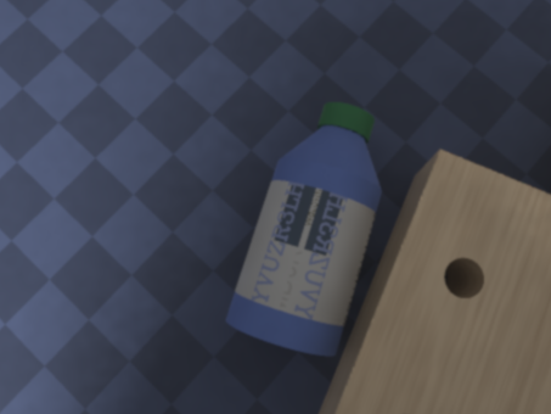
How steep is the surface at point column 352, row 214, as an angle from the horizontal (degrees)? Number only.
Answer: 36
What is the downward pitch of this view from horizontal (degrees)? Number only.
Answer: 80
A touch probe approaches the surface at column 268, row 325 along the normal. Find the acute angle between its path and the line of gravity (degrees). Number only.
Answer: 11
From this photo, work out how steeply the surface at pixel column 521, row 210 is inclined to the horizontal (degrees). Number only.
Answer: 0
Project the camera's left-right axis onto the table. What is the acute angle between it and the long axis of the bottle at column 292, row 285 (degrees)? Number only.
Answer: 72
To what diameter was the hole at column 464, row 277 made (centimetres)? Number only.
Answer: 1.8
